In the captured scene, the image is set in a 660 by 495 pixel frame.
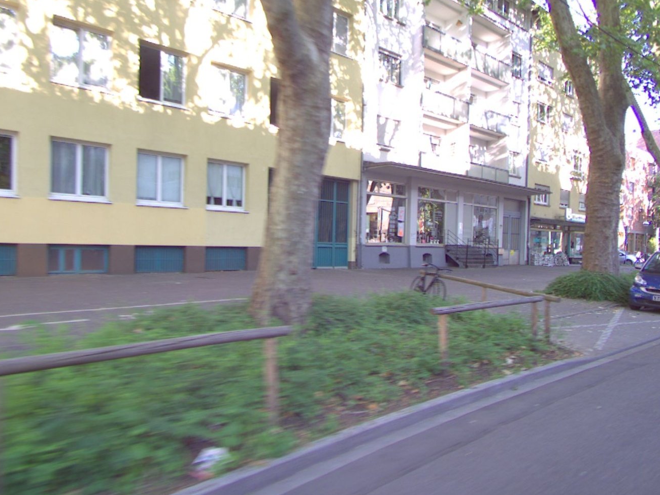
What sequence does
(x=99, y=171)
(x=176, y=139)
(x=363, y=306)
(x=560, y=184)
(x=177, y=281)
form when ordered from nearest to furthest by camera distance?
(x=363, y=306)
(x=177, y=281)
(x=99, y=171)
(x=176, y=139)
(x=560, y=184)

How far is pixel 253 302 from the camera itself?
703cm

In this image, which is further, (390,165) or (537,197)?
(537,197)

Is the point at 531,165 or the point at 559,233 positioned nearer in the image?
the point at 531,165

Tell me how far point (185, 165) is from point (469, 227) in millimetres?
17749

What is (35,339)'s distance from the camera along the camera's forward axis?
21.1ft

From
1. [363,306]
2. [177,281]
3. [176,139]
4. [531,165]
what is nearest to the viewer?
[363,306]

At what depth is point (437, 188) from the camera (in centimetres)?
2808

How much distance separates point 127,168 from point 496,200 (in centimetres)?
2298

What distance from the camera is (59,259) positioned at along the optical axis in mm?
14644

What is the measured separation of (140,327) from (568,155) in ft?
127

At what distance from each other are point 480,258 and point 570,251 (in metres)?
15.5

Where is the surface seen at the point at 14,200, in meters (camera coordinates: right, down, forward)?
(-8.82, -1.26, 13.59)

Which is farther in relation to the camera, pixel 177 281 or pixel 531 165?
pixel 531 165

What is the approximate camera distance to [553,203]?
120 ft

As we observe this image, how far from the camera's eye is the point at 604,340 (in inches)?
335

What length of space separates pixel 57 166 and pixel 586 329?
14301 millimetres

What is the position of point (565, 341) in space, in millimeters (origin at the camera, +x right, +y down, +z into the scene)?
(3746, 1441, 8293)

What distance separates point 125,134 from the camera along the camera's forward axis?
15.6 m

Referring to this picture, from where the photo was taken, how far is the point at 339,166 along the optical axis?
22059 mm

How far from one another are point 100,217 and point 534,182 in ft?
94.2

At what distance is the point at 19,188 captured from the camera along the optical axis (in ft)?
44.8

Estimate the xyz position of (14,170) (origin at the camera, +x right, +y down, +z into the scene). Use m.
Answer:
(-8.95, -2.12, 13.79)
